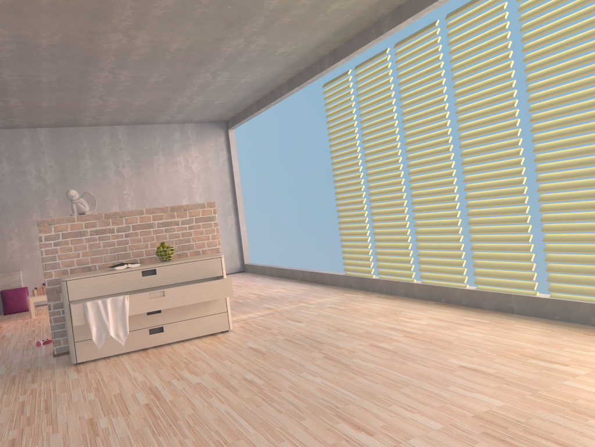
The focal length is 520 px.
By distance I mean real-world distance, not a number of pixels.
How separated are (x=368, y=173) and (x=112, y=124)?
4339 millimetres

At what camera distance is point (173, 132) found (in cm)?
805

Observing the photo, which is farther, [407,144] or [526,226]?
[407,144]

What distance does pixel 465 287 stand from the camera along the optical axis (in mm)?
4024

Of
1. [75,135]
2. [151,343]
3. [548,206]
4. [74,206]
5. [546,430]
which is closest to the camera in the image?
[546,430]

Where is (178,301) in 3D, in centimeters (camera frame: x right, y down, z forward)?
(-86, 56, 369)

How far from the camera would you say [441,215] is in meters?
4.16

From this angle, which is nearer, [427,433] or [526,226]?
[427,433]

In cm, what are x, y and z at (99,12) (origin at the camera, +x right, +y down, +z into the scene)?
(-142, -151, 370)

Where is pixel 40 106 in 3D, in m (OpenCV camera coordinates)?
(-3.04, -1.38, 6.09)

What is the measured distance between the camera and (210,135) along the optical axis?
8.31 metres

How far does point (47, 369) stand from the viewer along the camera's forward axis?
3.59 meters

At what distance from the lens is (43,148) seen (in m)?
7.24

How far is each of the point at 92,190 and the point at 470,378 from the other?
644cm

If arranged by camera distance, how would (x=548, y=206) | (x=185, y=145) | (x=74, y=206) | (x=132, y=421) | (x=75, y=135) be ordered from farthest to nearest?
(x=185, y=145) > (x=75, y=135) > (x=74, y=206) > (x=548, y=206) > (x=132, y=421)

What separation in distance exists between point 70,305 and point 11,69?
249 cm

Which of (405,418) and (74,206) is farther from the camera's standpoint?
(74,206)

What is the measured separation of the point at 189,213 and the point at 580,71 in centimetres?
305

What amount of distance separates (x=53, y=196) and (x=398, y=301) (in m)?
5.25

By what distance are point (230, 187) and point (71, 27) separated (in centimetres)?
465

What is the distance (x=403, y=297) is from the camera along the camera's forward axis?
4.65m

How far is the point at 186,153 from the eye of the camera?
8.13m

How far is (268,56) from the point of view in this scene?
5.21 meters
